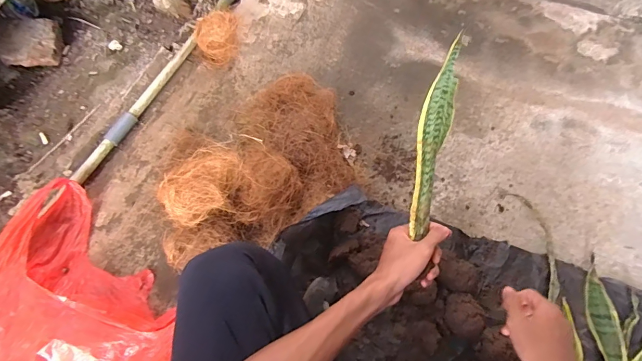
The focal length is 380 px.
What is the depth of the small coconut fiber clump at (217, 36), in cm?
86.0
